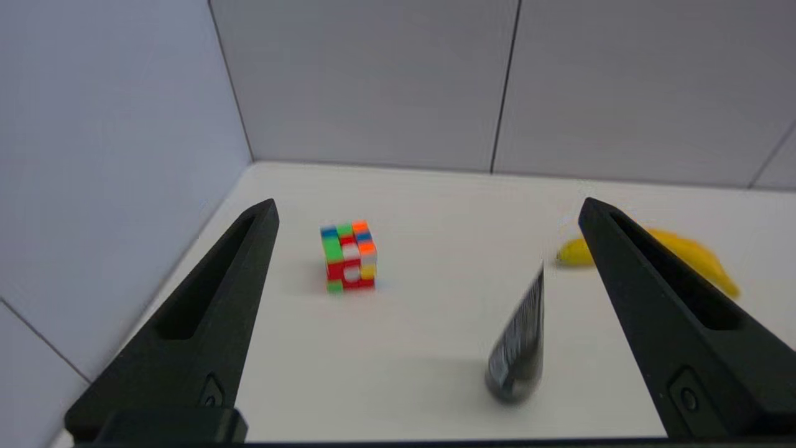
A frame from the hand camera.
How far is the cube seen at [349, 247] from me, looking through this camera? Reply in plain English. The cube seen at [349, 247] appears at a camera distance of 44.4 centimetres.
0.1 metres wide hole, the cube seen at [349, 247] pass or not yes
